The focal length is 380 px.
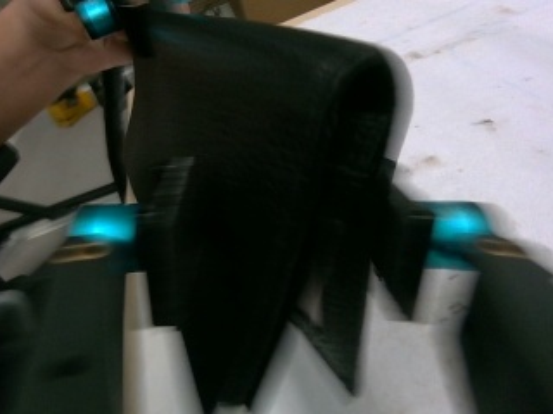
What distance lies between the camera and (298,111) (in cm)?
7.8

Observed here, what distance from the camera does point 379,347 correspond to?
0.175 metres

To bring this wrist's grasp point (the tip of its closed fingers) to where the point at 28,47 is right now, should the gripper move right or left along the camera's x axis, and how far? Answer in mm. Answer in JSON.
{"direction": "left", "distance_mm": 171}

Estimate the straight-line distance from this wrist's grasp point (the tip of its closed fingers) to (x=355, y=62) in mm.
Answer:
55

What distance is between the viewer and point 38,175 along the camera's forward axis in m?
1.740

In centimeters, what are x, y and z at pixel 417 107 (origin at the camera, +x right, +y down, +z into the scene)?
(10.7, -7.6, 29.7)

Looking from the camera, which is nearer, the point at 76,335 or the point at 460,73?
the point at 76,335

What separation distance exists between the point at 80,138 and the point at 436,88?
1998mm

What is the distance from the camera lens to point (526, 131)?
0.250 meters

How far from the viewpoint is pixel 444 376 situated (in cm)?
16.1

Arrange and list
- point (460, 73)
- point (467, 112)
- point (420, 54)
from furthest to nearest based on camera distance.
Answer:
point (420, 54) > point (460, 73) > point (467, 112)

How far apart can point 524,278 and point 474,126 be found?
8.89 inches

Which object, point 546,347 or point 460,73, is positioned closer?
point 546,347

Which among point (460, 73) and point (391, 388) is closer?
point (391, 388)

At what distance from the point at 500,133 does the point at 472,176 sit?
0.044 m

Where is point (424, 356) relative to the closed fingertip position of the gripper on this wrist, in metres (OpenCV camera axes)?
(0.065, 0.058, 0.056)

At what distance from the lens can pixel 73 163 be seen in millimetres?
1734

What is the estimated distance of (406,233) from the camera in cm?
8.2

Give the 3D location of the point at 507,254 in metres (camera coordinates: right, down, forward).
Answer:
(0.044, 0.009, 0.076)

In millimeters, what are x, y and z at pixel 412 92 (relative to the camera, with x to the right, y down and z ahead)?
(108, -93, 313)

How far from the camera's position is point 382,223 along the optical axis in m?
0.087

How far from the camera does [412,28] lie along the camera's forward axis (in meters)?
0.394

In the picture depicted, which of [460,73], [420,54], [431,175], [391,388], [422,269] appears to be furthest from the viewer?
[420,54]

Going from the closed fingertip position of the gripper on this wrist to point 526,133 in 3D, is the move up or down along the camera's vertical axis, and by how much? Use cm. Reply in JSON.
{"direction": "up", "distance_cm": 5.2}

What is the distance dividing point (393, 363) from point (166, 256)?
131 millimetres

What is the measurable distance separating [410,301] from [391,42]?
360 mm

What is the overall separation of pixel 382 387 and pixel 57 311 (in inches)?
5.78
